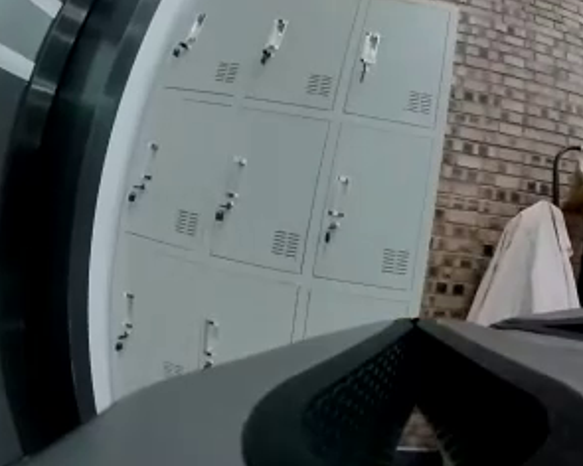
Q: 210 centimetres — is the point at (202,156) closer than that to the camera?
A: Yes
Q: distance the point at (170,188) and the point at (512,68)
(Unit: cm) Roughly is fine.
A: 145 centimetres
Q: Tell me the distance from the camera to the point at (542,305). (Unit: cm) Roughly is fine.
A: 67 centimetres
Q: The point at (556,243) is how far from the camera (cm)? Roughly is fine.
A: 71 centimetres
